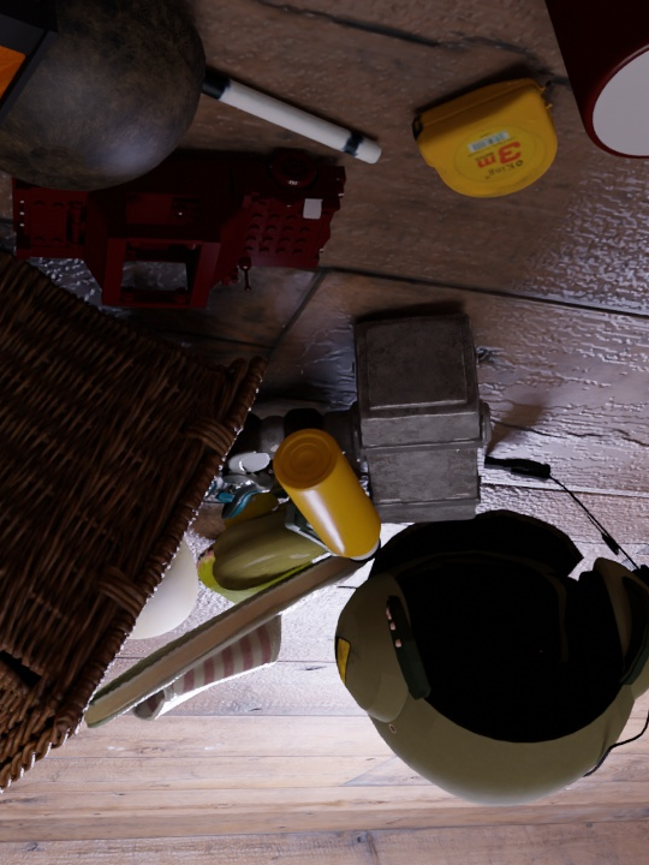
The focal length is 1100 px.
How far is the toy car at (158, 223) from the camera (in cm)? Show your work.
Endpoints: (11, 211), (341, 205)
Real size ≈ 17.1 cm
Size in the image = √((341 - 11)² + (211 - 205)²) = 330 px
Depth = focal length × real size / size in the image = 1100 × 17.1 / 330 = 57.0 cm
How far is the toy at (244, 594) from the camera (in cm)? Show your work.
Endpoints: (201, 552), (303, 569)
Real size ≈ 9.6 cm
Size in the image = √((303 - 201)² + (569 - 552)²) = 103 px
Depth = focal length × real size / size in the image = 1100 × 9.6 / 103 = 102.5 cm
